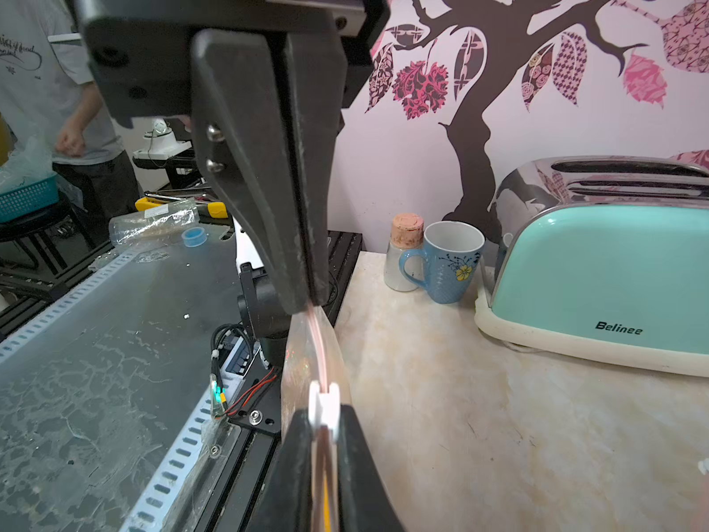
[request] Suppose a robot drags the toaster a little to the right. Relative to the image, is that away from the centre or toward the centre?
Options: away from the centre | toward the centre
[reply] away from the centre
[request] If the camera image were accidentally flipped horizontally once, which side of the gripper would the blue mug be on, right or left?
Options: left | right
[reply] left
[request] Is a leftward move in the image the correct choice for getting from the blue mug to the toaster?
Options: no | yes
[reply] no
